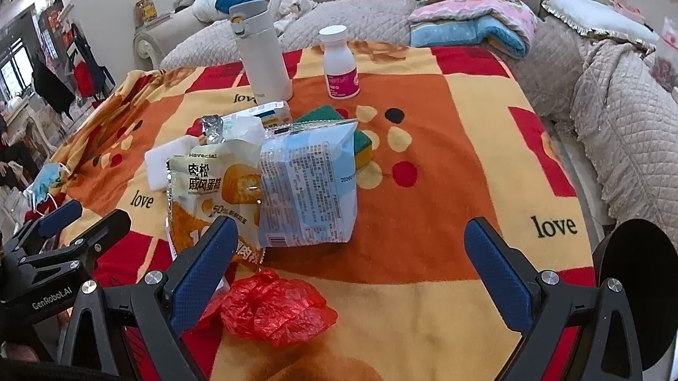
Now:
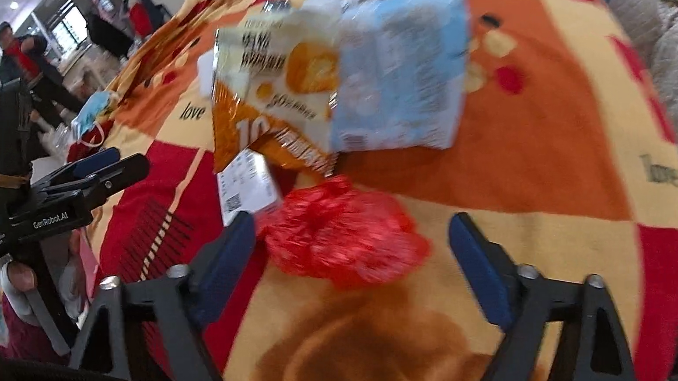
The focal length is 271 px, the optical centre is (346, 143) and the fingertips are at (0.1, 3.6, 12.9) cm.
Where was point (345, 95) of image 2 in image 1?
[267, 208]
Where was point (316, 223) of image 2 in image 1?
[254, 304]
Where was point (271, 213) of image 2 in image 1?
[222, 297]
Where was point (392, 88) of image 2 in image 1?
[300, 205]
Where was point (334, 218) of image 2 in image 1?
[266, 300]
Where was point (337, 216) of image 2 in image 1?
[268, 299]
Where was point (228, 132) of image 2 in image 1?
[185, 239]
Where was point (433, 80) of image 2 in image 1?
[329, 198]
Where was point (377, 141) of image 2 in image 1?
[293, 241]
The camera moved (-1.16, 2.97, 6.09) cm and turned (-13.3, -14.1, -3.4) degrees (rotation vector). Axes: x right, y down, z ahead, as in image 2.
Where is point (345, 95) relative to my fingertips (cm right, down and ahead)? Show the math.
In image 1: (267, 208)
Lens distortion: too large to triangulate
Depth ~ 16.5 cm
Right of the camera = (x - centre x) * depth / focal length = (345 - 346) * 16.5 / 271 = -0.1 cm
Down from the camera = (y - centre y) * depth / focal length = (95 - 143) * 16.5 / 271 = -2.9 cm
Offset = (right, down, depth) - fingertips = (-0.1, -2.9, 16.5) - (0.1, 3.6, 12.9) = (-0.2, -6.5, 3.6) cm
Would closing now pinch that exact spot? no
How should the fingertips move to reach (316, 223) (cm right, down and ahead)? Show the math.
In image 1: (254, 304)
Lens distortion: too large to triangulate
Depth ~ 12.4 cm
Right of the camera = (x - centre x) * depth / focal length = (316 - 346) * 12.4 / 271 = -1.4 cm
Down from the camera = (y - centre y) * depth / focal length = (223 - 143) * 12.4 / 271 = 3.7 cm
Offset = (right, down, depth) - fingertips = (-1.4, 3.7, 12.4) - (0.1, 3.6, 12.9) = (-1.5, 0.1, -0.5) cm
Would closing now pinch that exact spot? yes
